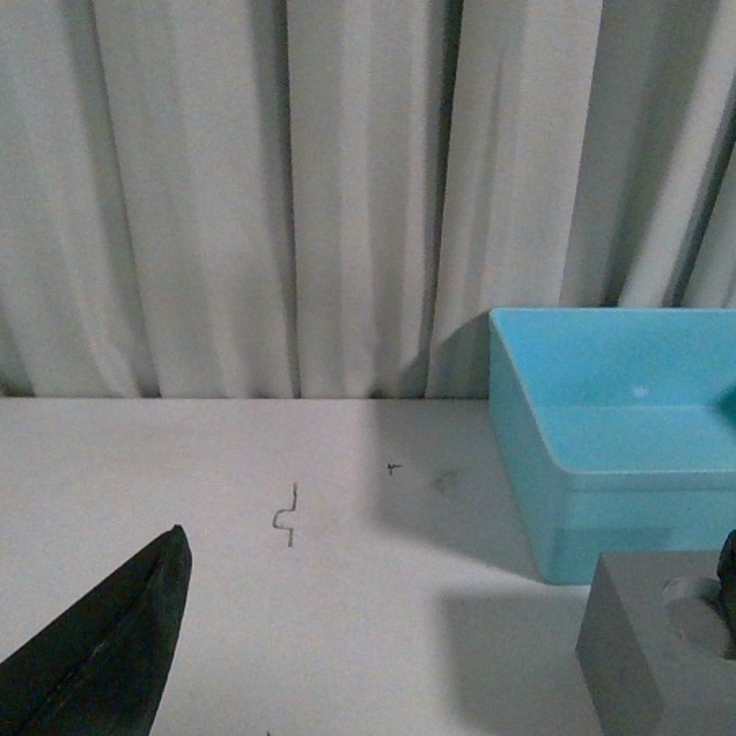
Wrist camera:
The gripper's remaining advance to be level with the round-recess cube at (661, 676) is 4.2 in.
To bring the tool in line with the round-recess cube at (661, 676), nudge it right.
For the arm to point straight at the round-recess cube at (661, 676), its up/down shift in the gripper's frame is 6.9 in down.
